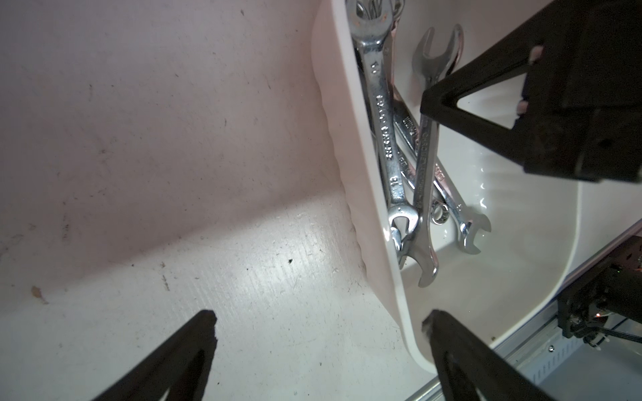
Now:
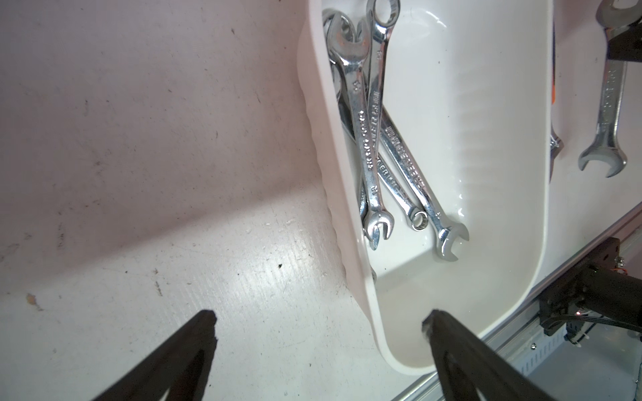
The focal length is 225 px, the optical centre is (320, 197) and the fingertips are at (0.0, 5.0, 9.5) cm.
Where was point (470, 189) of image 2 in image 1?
[493, 178]
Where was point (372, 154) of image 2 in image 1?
[391, 142]
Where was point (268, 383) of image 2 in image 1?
[278, 382]
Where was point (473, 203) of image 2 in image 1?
[497, 193]
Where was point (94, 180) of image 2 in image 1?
[99, 169]
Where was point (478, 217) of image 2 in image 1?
[501, 208]
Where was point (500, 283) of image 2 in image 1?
[526, 278]
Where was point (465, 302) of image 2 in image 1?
[489, 297]
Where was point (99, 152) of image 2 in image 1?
[104, 140]
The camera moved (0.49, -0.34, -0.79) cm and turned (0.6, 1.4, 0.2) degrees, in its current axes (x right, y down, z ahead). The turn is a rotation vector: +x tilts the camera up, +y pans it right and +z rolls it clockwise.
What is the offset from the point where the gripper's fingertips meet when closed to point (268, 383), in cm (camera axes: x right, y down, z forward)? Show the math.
In image 1: (278, 382)
Lens distortion: small
With the camera's turn undone = (278, 382) rotated by (-0.6, -1.4, -0.2) degrees = (273, 387)
Shift in x = 273 - 268 = 5 px, too small to triangulate
Depth by eye ≈ 18.1 cm
Right of the camera ≈ -4.2 cm
Down from the camera ≈ 14.1 cm
From the fingertips = (right, down, depth) - fingertips = (-4.2, 14.1, 18.1) - (0.0, 5.0, 9.5) = (-4.2, 9.1, 8.6) cm
Between the fingers? no
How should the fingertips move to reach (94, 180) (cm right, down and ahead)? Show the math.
In image 1: (99, 169)
Lens distortion: small
With the camera's turn undone = (99, 169) rotated by (-0.6, -1.4, -0.2) degrees = (88, 172)
Shift in y = 172 - 180 = -8 px, too small to triangulate
Depth by eye ≈ 12.2 cm
Right of the camera = (x - centre x) · depth / focal length = (94 - 320) · 12.2 / 225 = -12.3 cm
Down from the camera = (y - centre y) · depth / focal length = (180 - 197) · 12.2 / 225 = -0.9 cm
From the fingertips = (right, down, depth) - fingertips = (-12.3, -0.9, 12.2) - (0.0, 5.0, 9.5) = (-12.3, -5.9, 2.7) cm
Between the fingers? no
